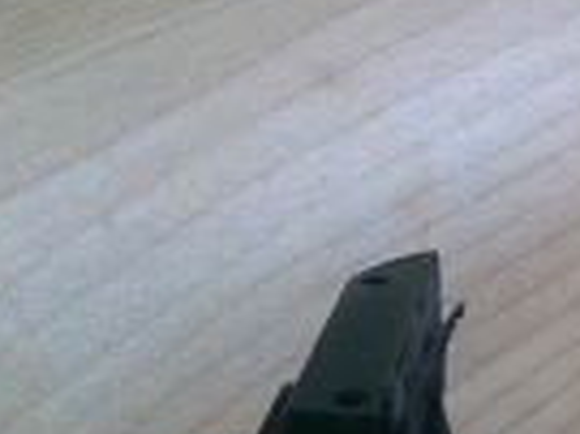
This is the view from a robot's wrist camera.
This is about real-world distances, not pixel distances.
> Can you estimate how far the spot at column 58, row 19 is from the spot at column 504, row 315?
7.6 centimeters
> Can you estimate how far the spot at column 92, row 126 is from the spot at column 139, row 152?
0.7 centimeters
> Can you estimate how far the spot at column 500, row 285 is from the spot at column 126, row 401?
5.5 centimeters
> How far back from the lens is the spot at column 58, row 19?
14.3 centimeters
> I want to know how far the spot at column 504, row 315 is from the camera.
13.7 centimeters
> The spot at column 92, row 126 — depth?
13.9 centimeters
